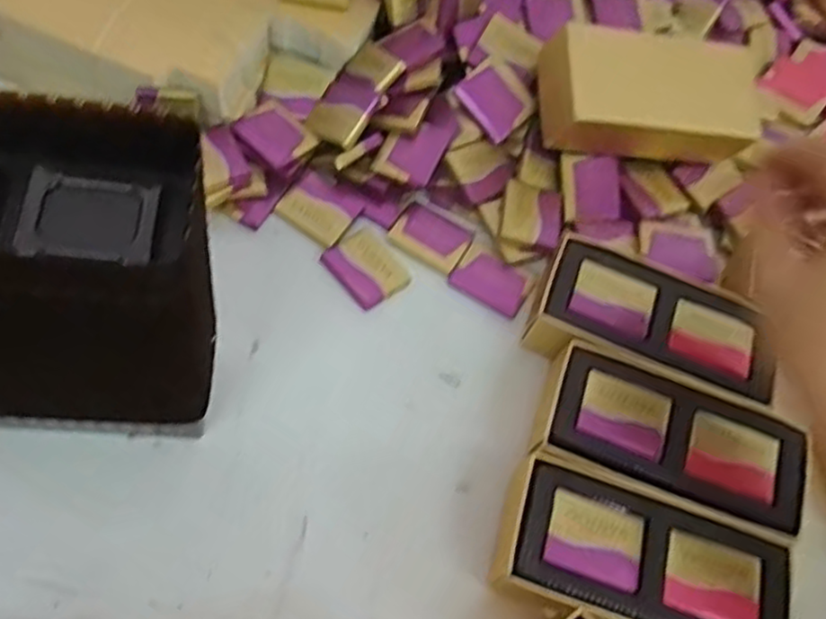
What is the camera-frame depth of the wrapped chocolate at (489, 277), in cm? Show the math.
Edges: (459, 262), (525, 301)
Real size across the view ≈ 4.1 cm
Size in the image = √((525 - 459)² + (301 - 262)²) = 77 px
Focal length ≈ 710 px
Depth = focal length · real size / size in the image = 710 · 4.1 / 77 = 37.8 cm
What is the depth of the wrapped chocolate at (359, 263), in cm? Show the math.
Edges: (344, 236), (395, 293)
Real size across the view ≈ 4.0 cm
Size in the image = √((395 - 344)² + (293 - 236)²) = 76 px
Depth = focal length · real size / size in the image = 710 · 4.0 / 76 = 37.4 cm
